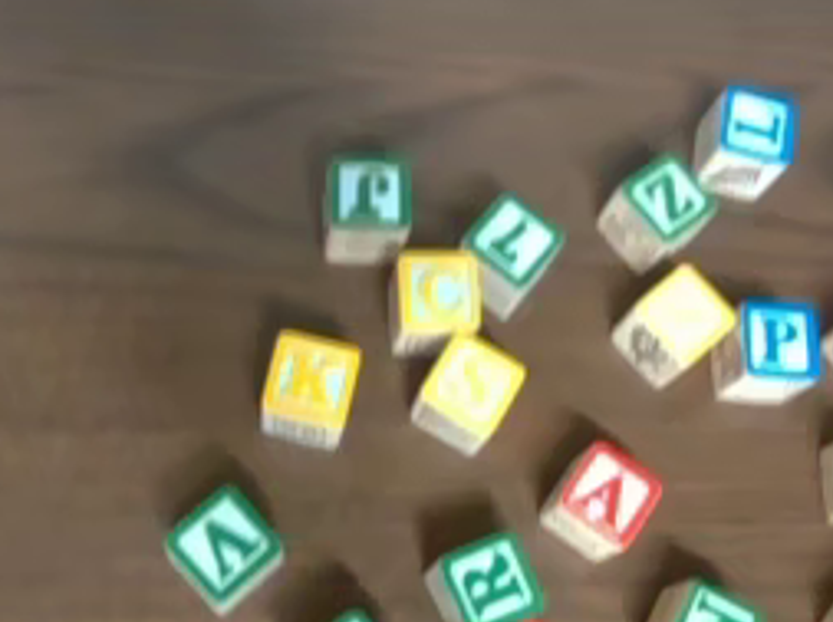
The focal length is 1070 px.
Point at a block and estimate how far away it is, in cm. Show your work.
Location: (222, 541)
Opposite edges: (191, 512), (257, 585)
Span in pixels = sqrt((257 - 191)^2 + (585 - 512)^2) = 98 px
Real span ≈ 3.3 cm
Depth = focal length * real span / span in pixels = 1070 * 3.3 / 98 = 36.0 cm
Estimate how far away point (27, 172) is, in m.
0.417
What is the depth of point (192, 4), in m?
0.446
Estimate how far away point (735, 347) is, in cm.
40.9
